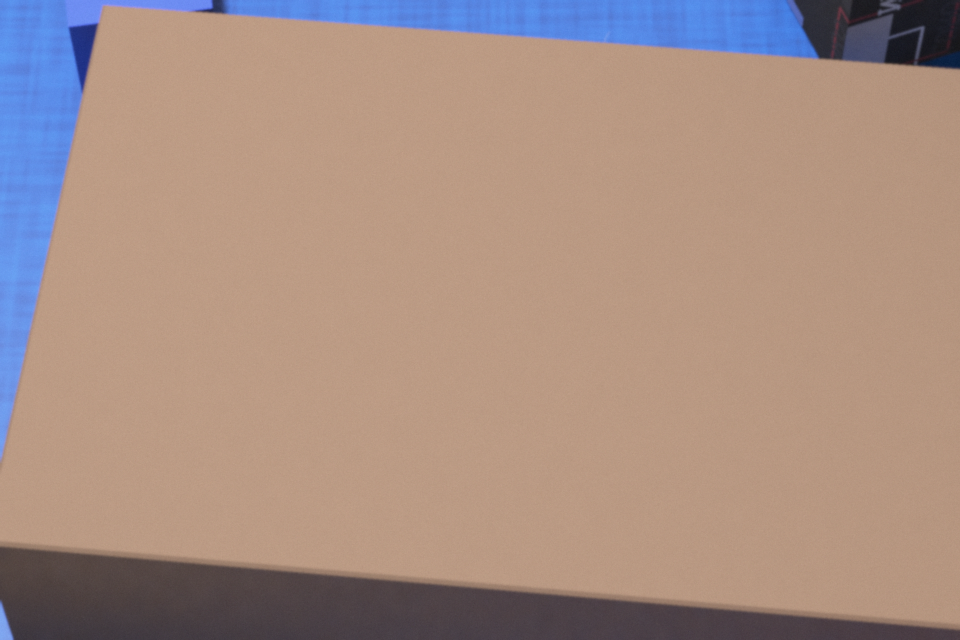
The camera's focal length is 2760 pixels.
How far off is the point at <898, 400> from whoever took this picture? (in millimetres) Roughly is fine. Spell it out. Five hundred eighty-nine millimetres.
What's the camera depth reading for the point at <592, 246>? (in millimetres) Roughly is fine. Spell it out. Six hundred eleven millimetres.
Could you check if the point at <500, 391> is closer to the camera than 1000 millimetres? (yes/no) Yes.
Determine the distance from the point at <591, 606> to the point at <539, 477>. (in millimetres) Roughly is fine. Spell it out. Thirty millimetres.
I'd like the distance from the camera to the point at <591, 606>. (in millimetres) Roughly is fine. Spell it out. Five hundred sixty-eight millimetres.
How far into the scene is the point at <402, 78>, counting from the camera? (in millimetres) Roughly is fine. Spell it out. Six hundred thirty-six millimetres.
